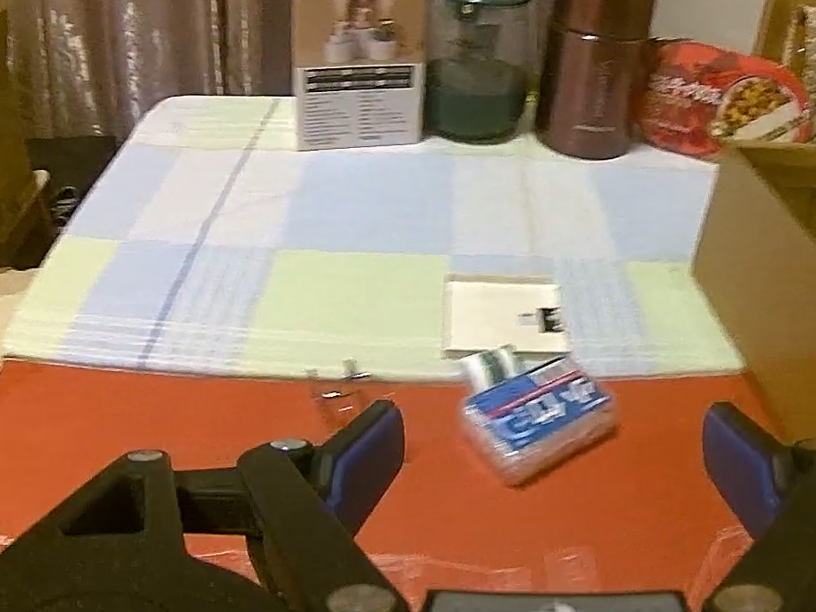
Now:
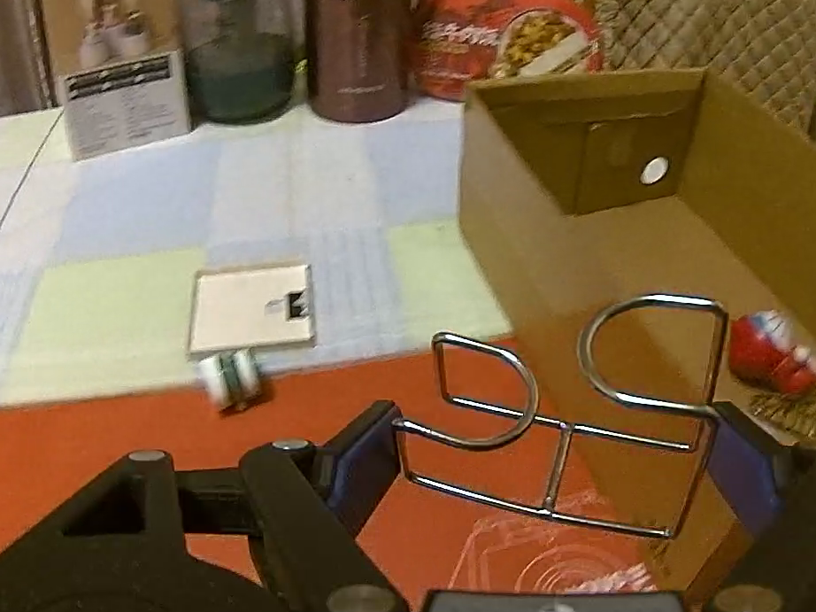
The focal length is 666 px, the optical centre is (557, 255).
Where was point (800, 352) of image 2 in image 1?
out of view
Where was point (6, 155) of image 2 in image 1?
[220, 134]
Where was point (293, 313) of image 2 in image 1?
[547, 326]
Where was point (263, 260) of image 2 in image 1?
[512, 274]
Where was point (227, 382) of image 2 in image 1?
[492, 382]
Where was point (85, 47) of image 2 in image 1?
[331, 44]
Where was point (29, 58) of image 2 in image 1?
[204, 43]
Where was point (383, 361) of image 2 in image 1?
[634, 381]
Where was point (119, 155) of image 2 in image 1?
[348, 153]
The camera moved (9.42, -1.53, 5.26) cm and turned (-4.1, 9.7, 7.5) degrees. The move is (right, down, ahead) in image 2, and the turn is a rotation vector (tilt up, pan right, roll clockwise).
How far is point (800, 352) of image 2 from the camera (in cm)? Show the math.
Same point in image 1: out of view, so can't triangulate
Depth by eye ≈ 39.9 cm
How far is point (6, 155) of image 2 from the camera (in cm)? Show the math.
Same point in image 1: (220, 134)
Lens distortion: too large to triangulate
Depth by eye ≈ 51.2 cm
